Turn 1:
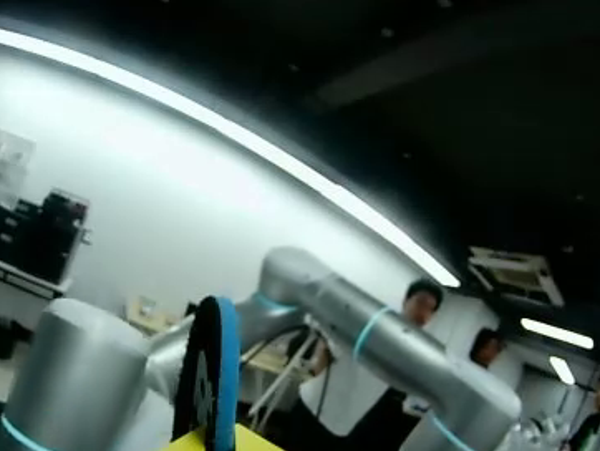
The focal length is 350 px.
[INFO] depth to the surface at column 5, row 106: 2.20m
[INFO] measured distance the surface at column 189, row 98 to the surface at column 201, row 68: 0.45m
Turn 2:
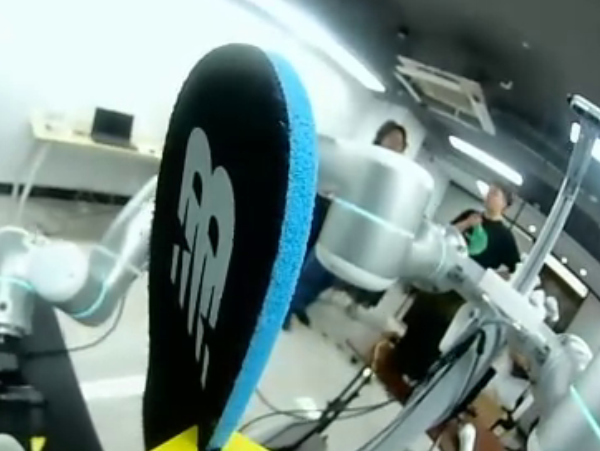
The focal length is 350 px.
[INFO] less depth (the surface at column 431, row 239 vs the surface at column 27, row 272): the surface at column 27, row 272
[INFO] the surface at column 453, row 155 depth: 5.41m
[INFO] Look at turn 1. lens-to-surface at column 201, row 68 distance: 2.81m
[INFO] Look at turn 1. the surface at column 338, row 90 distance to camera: 2.58m
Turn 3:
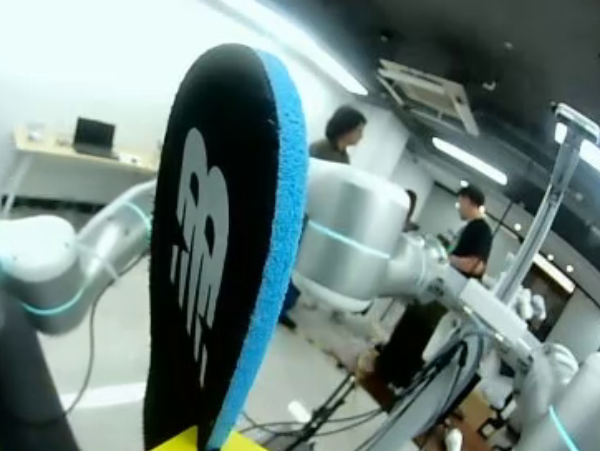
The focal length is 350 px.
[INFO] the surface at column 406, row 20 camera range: 3.03m
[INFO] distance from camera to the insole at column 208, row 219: 0.10m
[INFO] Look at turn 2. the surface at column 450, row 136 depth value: 4.80m
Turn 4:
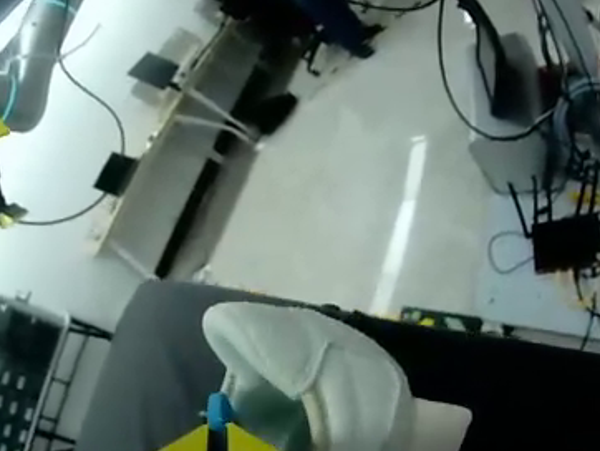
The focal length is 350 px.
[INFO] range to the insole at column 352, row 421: 0.10m
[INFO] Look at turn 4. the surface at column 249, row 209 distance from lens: 2.36m
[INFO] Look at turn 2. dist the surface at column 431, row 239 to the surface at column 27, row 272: 0.68m
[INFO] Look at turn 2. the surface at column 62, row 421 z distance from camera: 0.40m
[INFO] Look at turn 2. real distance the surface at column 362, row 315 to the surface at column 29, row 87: 3.79m
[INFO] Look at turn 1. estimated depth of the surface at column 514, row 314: 4.60m
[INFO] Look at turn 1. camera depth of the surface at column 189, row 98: 2.57m
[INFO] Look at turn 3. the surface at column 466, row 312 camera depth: 0.65m
